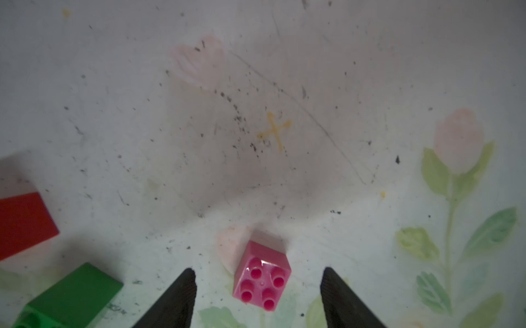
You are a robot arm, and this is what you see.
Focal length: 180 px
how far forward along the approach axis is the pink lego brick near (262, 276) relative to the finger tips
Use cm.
2 cm
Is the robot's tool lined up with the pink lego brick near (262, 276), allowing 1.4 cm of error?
No
